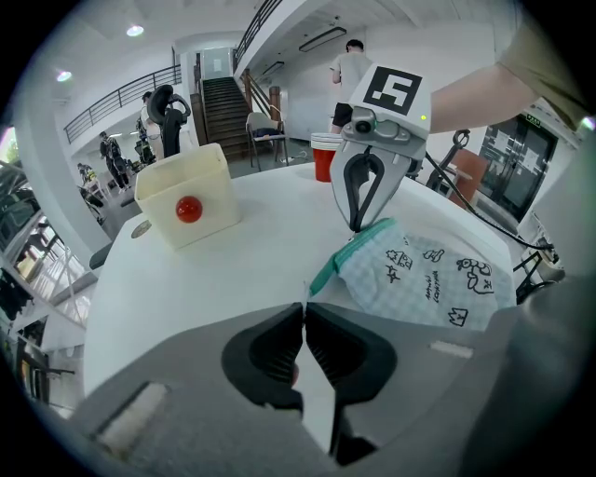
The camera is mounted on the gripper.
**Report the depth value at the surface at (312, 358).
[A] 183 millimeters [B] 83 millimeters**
B

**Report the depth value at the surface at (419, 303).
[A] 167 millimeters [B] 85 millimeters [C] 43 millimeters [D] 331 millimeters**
B

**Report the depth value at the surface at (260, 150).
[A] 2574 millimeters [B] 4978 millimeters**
A

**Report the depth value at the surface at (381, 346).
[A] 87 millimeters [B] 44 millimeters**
B

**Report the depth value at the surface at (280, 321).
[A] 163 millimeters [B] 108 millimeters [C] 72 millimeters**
C

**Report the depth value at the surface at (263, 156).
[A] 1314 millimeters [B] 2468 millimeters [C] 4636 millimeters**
B

